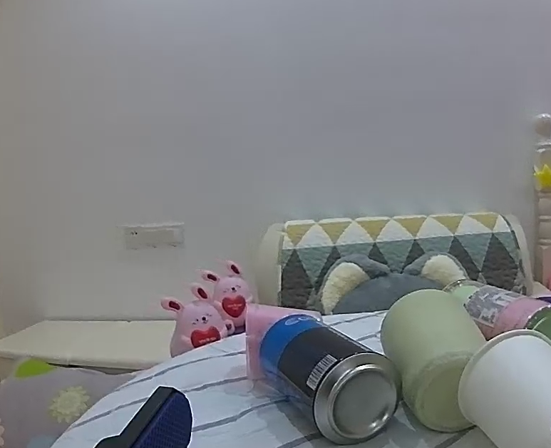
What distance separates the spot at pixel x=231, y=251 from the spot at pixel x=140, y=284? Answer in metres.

Approx. 0.39 metres.

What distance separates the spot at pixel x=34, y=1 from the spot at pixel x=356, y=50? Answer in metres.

Approx. 1.46 metres.

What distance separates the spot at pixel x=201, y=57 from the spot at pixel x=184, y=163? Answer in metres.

Approx. 0.36 metres.

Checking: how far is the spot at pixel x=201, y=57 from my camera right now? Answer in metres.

Approx. 1.40 metres.

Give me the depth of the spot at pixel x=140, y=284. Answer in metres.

Approx. 1.55 metres.

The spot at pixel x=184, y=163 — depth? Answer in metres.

Approx. 1.45 metres.

